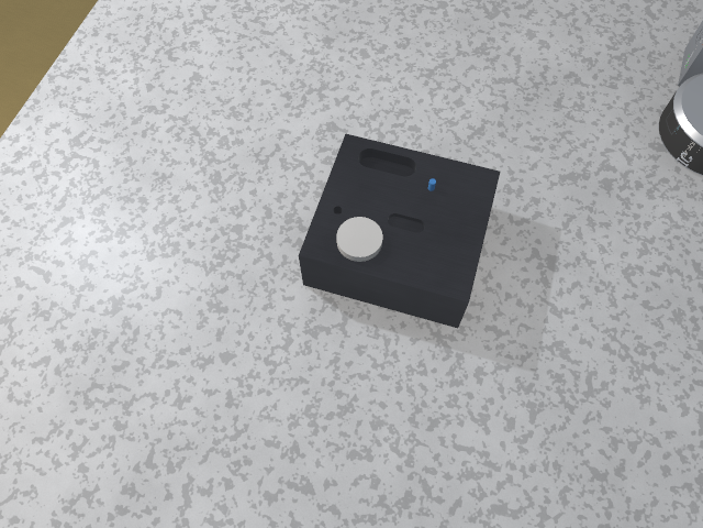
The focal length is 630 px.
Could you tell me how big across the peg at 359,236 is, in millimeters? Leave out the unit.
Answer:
30
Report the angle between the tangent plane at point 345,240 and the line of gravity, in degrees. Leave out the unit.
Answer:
89
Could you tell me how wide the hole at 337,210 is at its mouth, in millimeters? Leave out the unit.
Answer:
6
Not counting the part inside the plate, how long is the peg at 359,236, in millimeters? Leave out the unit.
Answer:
6
